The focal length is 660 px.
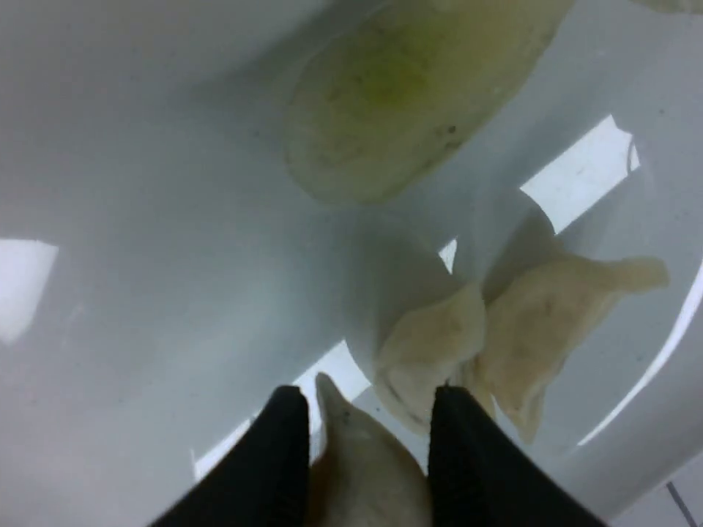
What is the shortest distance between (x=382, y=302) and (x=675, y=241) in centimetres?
8.9

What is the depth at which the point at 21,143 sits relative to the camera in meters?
0.115

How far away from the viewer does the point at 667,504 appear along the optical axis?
23.4 cm

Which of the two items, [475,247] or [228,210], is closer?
[228,210]

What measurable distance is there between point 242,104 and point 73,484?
0.296 feet

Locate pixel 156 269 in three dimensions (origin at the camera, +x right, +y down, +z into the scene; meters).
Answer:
(-0.039, 0.001, 0.132)

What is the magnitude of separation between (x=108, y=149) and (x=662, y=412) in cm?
17.9

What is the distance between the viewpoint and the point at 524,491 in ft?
0.264

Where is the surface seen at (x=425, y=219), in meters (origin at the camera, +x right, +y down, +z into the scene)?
(0.017, -0.010, 0.147)

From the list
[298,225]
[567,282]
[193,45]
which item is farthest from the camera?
[567,282]

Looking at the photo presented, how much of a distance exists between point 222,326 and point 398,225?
4.4cm

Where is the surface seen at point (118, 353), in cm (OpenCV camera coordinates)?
(-4.8, 1.9, 13.7)

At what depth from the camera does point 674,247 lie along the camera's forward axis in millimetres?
182

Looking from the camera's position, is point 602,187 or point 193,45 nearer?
point 193,45

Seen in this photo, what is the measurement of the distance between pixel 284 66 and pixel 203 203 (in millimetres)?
30

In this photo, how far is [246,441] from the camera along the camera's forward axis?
9.4 centimetres

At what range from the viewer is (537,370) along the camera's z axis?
15.9cm

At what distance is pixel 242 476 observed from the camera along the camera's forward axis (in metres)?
0.085

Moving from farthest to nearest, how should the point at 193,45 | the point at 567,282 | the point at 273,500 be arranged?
the point at 567,282 > the point at 193,45 > the point at 273,500

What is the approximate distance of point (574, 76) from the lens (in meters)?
0.150

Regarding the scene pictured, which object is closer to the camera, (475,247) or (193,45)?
(193,45)

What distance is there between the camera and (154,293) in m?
0.134

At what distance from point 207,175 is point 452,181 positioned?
5.4 cm
